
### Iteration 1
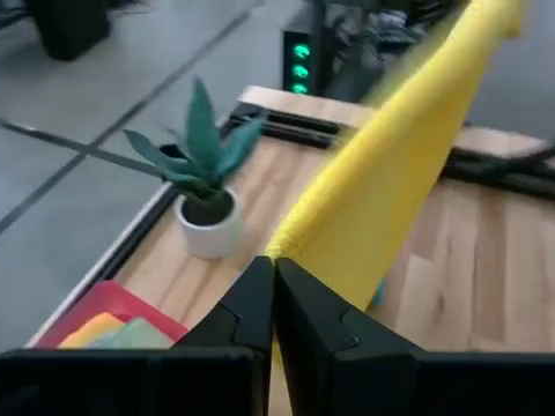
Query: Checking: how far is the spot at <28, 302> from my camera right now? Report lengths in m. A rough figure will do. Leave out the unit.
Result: 1.51
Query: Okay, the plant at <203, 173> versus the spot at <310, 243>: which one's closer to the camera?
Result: spot at <310, 243>
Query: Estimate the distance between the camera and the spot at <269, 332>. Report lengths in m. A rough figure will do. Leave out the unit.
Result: 0.06
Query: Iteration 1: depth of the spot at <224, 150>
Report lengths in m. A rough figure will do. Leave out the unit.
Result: 0.53

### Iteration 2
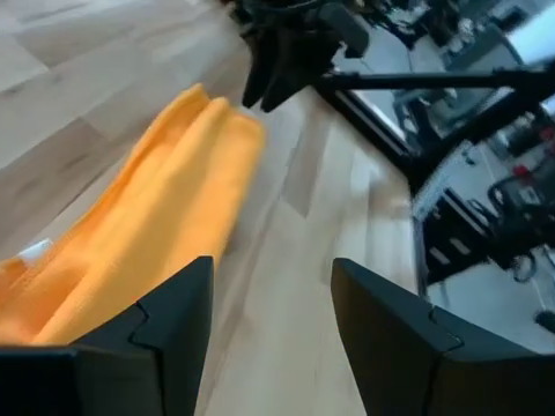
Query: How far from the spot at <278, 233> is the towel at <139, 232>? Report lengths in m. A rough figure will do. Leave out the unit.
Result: 0.16

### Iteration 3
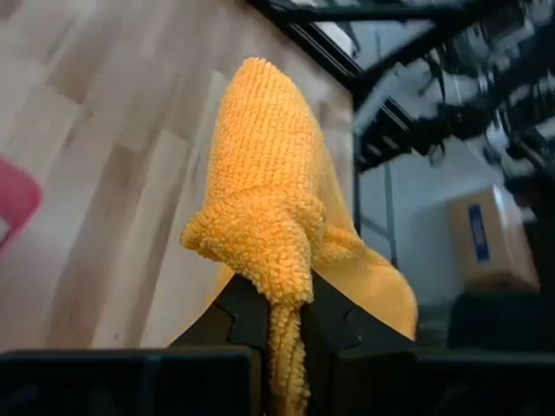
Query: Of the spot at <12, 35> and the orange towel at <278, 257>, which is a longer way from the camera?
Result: spot at <12, 35>
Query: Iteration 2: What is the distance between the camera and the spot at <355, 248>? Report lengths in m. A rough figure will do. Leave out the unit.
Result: 0.45
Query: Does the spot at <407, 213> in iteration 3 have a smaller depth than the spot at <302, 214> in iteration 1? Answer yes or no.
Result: no
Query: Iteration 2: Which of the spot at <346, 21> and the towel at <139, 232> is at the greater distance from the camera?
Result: spot at <346, 21>
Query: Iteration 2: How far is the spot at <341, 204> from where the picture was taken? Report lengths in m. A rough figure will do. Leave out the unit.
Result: 0.49
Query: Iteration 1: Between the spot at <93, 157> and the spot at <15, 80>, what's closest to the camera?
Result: spot at <93, 157>
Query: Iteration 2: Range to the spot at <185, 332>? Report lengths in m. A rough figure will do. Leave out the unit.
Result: 0.07
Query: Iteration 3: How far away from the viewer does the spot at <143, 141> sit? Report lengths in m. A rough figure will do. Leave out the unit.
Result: 0.42
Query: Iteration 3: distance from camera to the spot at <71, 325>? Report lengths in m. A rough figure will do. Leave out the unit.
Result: 0.31
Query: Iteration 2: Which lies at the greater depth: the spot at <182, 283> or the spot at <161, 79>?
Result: spot at <161, 79>
